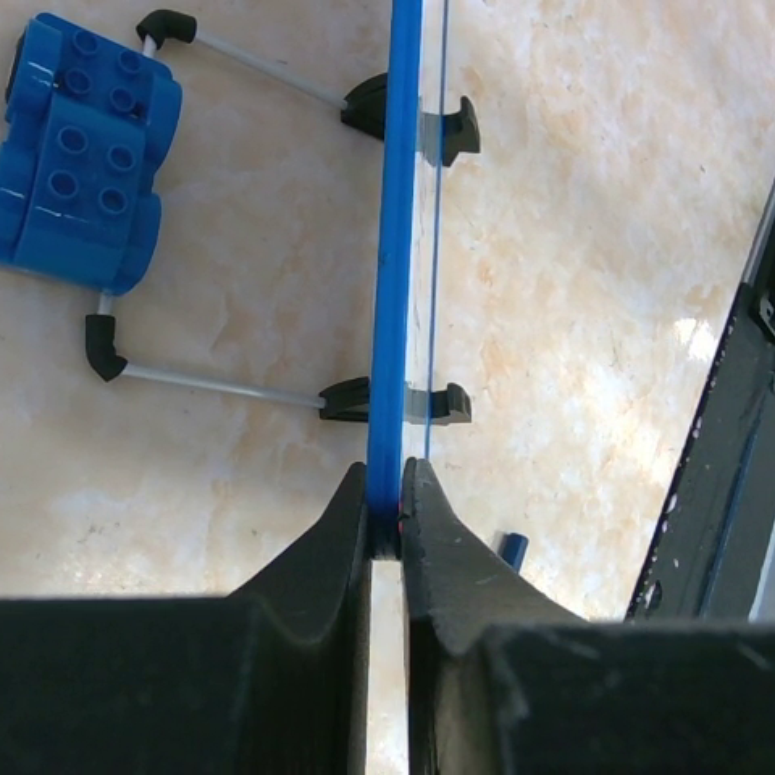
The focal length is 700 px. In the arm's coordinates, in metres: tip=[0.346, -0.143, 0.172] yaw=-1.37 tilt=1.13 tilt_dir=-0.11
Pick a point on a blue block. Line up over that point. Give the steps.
Blue block: pixel (71, 217)
Spot straight below the gripper: (178, 491)
Gap right in the picture ≈ -0.052 m
Gap up in the picture ≈ 0.089 m
Picture right, in the arm's axes = (cos(yaw), sin(yaw)) = (cos(-1.37), sin(-1.37)) = (0.199, -0.980)
Picture up, in the arm's axes = (-sin(yaw), cos(yaw)) = (0.980, 0.199)
Move = gap right × picture right + gap up × picture up = -0.052 × (0.199, -0.980) + 0.089 × (0.980, 0.199) = (0.077, 0.069) m
Goal = tip + move = (0.346, -0.143) + (0.077, 0.069) = (0.423, -0.074) m
Distance to move = √(0.077² + 0.069²) = 0.103 m
Lined up already (within 0.02 m)? 0.103 ≥ 0.02, so no
